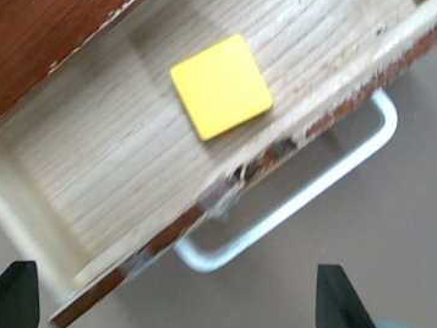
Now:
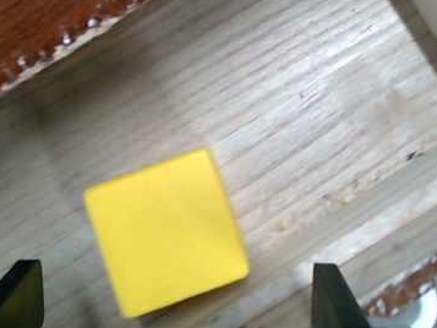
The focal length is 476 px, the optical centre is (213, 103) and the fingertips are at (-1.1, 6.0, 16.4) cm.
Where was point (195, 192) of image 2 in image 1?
[235, 60]
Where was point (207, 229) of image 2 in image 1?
[246, 80]
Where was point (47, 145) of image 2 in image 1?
[138, 56]
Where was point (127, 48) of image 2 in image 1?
out of view
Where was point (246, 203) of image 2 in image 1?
[272, 77]
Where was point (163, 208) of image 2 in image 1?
[217, 71]
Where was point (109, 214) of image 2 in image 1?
[186, 78]
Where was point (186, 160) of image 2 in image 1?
[229, 40]
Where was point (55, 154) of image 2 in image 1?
[144, 61]
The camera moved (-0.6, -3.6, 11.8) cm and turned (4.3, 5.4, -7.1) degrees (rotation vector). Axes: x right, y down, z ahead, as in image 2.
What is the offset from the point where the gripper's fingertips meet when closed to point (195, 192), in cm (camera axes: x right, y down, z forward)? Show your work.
Match in image 1: (235, 60)
Lens distortion: small
Corrected for the turn = (235, 60) rotated by (-4.3, -5.4, 7.1) degrees = (193, 96)
Shift in y = 96 - 192 = -96 px
Pixels from centre = 96 - 103 = -7 px
Depth = (focal length * move down - pixels from centre * move ahead) / shift = (476 * (-3.6) - (-7) * 11.8) / (-96) = (-1713.6 - (-82.6)) / (-96) = -1631 / (-96) = 17.0 cm
Right of the camera = (x - centre x) * depth / focal length = (195 - 213) * 17.0 / 476 = -0.6 cm
Down from the camera = (y - centre y) * depth / focal length = (192 - 103) * 17.0 / 476 = 3.2 cm
From the fingertips = (right, down, depth) - fingertips = (-0.6, 3.2, 17.0) - (-1.1, 6.0, 16.4) = (0.5, -2.8, 0.6) cm
If I closed now, would that point be between the fingertips? no
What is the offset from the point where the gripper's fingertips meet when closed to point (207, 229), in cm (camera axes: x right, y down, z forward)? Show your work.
Match in image 1: (246, 80)
Lens distortion: small
Corrected for the turn = (246, 80) rotated by (-4.3, -5.4, 7.1) degrees = (202, 117)
Shift in y = 117 - 229 = -112 px
Pixels from centre = 117 - 103 = 14 px
Depth = (focal length * move down - pixels from centre * move ahead) / shift = (476 * (-3.6) - 14 * 11.8) / (-112) = (-1713.6 - 165.2) / (-112) = -1878.8 / (-112) = 16.8 cm
Right of the camera = (x - centre x) * depth / focal length = (207 - 213) * 16.8 / 476 = -0.2 cm
Down from the camera = (y - centre y) * depth / focal length = (229 - 103) * 16.8 / 476 = 4.4 cm
From the fingertips = (right, down, depth) - fingertips = (-0.2, 4.4, 16.8) - (-1.1, 6.0, 16.4) = (0.9, -1.6, 0.4) cm
If I closed now, would that point be between the fingertips? maybe
